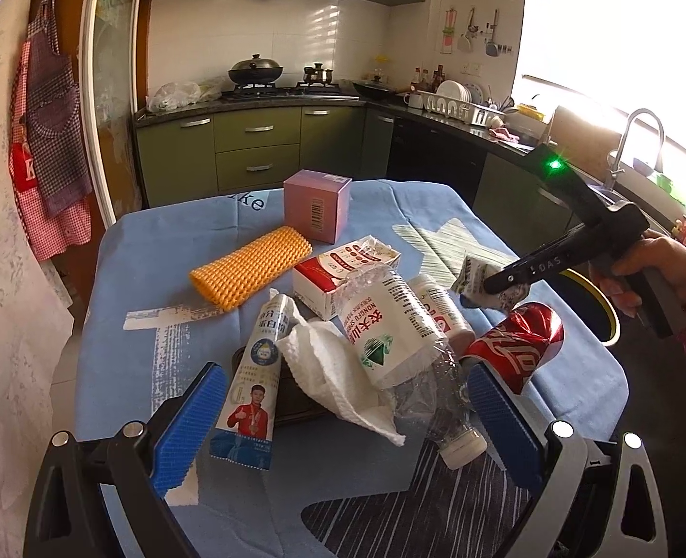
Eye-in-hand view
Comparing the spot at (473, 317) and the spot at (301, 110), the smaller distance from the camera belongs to the spot at (473, 317).
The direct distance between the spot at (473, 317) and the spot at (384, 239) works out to 169 millimeters.
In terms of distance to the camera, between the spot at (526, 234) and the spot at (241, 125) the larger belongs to the spot at (241, 125).
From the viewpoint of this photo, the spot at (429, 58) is 1474 millimeters away.
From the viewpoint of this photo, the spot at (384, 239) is 415 millimeters away.
